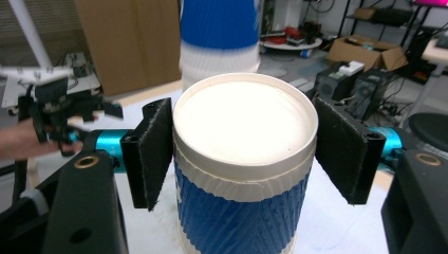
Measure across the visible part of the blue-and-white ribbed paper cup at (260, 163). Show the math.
Actual span ~ 5.2 cm
Endpoints: (176, 162), (311, 164)
Span in the image = sqrt((311 - 176)**2 + (164 - 162)**2) = 135 px
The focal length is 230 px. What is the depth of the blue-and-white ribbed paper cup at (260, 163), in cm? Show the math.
Distance from the camera = focal length * actual span / span in the image = 230 * 5.2 / 135 = 8.9 cm
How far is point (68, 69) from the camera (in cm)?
37.3
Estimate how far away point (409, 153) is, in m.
0.067
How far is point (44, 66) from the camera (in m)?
1.914
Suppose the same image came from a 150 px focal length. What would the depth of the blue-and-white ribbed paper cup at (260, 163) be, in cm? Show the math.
Distance from the camera = focal length * actual span / span in the image = 150 * 5.2 / 135 = 5.8 cm
